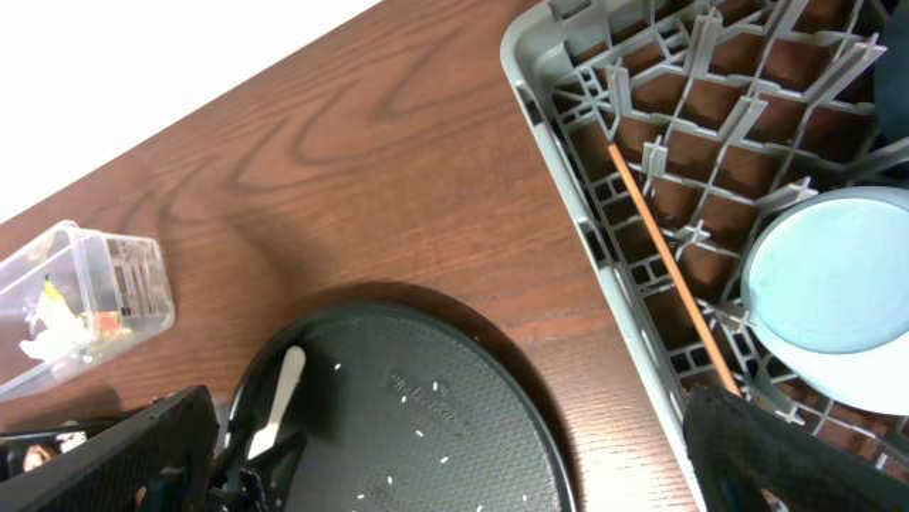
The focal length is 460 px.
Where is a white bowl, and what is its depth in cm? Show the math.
Position in the image: (825, 276)
Opposite edges: (825, 194), (825, 393)
Span in the image = 393 - 194 = 199 px
Actual span ≈ 10.2 cm
Distance from the camera = focal length * actual span / span in the image = 460 * 10.2 / 199 = 23.6 cm
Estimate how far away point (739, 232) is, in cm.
31.8
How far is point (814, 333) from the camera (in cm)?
22.6
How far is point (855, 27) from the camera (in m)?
0.28
